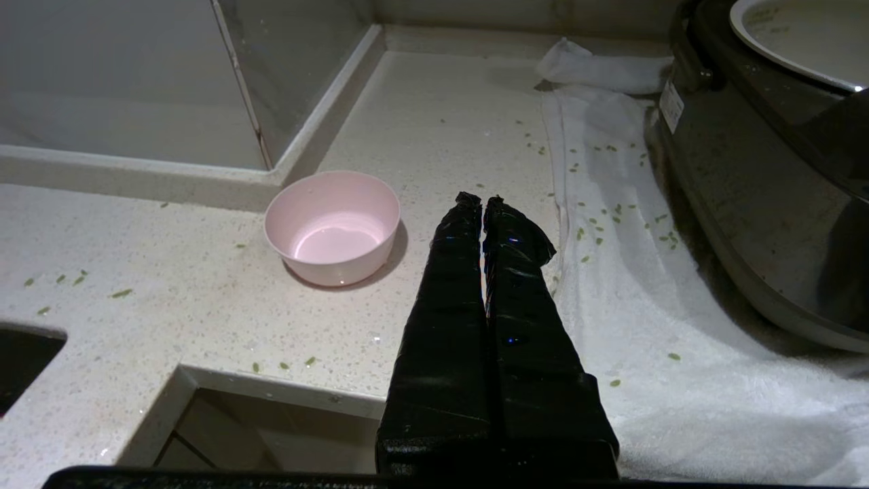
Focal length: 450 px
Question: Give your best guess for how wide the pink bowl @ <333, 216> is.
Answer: 11.5 cm

